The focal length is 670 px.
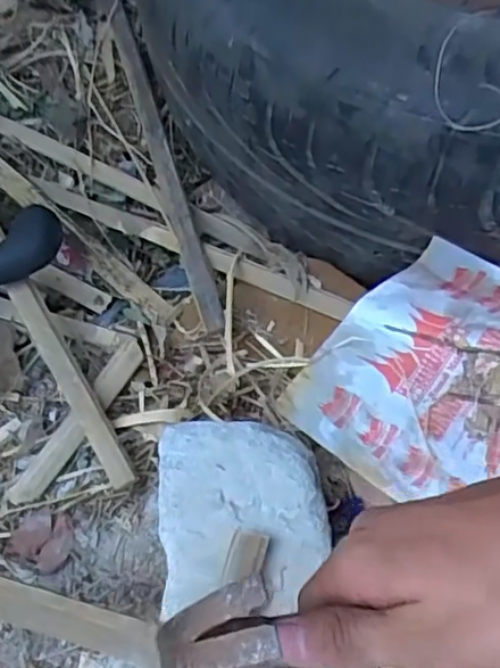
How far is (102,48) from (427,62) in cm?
38.2

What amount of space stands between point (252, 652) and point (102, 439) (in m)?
0.280

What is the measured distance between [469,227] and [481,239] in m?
0.014

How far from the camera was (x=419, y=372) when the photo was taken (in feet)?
1.606

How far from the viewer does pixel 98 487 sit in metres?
0.481

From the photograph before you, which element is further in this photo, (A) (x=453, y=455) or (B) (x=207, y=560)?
(A) (x=453, y=455)

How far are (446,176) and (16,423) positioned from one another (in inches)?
13.85

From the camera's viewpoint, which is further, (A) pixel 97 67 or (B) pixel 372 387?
(A) pixel 97 67

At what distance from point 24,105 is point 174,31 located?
0.762 feet

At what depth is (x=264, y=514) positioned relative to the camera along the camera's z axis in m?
0.399

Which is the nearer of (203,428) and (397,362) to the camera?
(203,428)

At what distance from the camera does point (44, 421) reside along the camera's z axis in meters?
0.510

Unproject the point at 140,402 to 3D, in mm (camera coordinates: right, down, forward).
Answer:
(-85, 54, 516)

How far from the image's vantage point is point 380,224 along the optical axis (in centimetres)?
45.0

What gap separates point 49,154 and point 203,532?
0.386 m

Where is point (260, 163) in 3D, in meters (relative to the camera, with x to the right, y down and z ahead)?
(0.007, -0.116, 0.470)

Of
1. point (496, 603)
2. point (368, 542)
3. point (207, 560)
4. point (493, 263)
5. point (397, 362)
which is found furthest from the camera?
point (397, 362)

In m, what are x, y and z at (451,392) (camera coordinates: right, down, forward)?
(0.145, 0.043, 0.487)

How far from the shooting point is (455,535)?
0.243 m

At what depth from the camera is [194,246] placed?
0.534 meters

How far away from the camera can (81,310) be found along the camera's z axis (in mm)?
566

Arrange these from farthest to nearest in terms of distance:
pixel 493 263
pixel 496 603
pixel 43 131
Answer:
pixel 43 131 > pixel 493 263 > pixel 496 603

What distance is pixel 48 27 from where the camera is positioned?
0.655 metres
